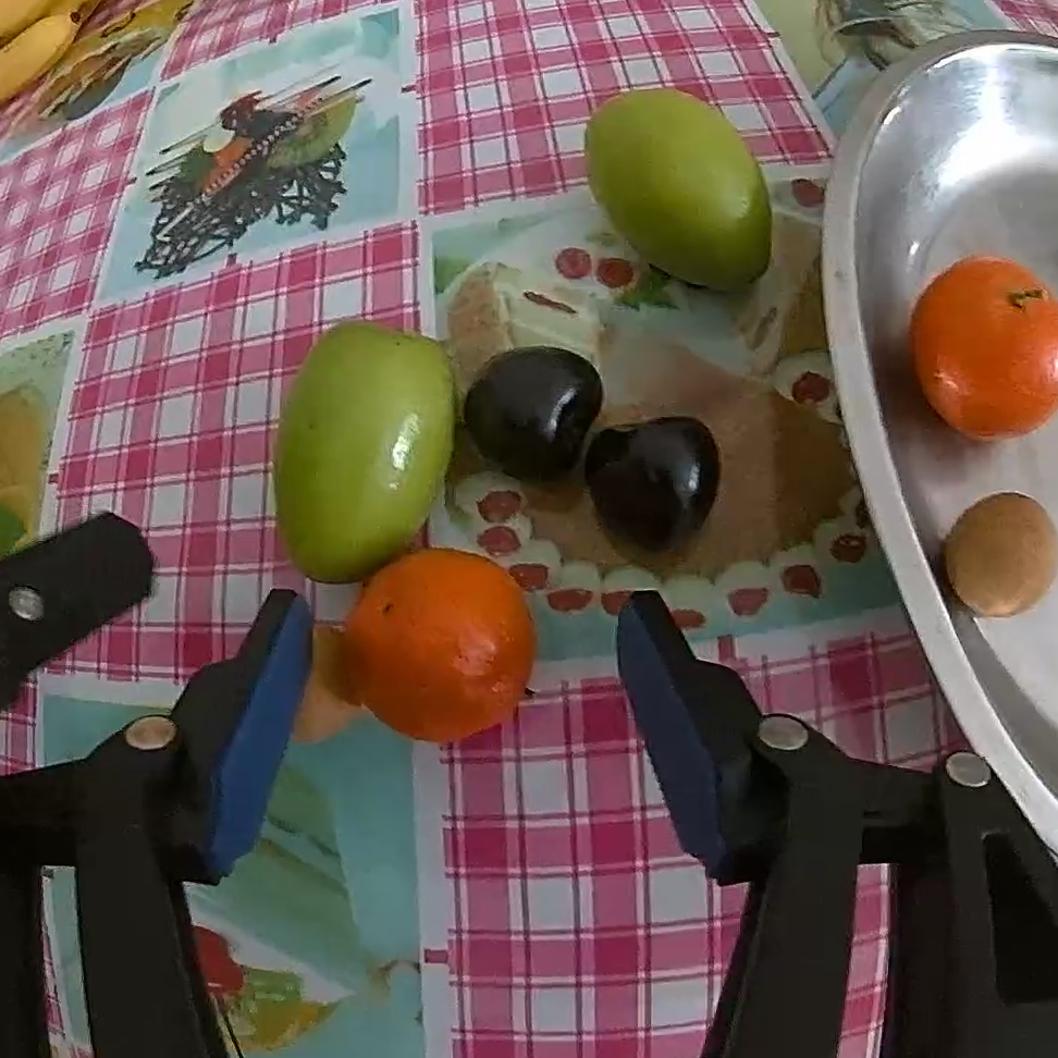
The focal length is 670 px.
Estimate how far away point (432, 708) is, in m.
0.110
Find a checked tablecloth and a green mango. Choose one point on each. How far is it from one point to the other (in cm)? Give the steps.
Checked tablecloth: pixel (571, 829), depth ≈ 11.7 cm
Green mango: pixel (367, 465), depth ≈ 12.6 cm
Offset in the image plane ≈ 8.5 cm
Depth offset = 12.6 - 11.7 = 0.9 cm
Distance = √(offset in the image plane² + depth offset²) = √(8.5² + 0.9²) = 8.5 cm
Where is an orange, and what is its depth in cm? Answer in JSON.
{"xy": [443, 644], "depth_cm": 11.1}
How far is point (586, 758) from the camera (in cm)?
12.3
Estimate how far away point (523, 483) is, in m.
0.148
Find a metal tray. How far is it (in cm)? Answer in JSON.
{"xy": [876, 448], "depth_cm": 9.9}
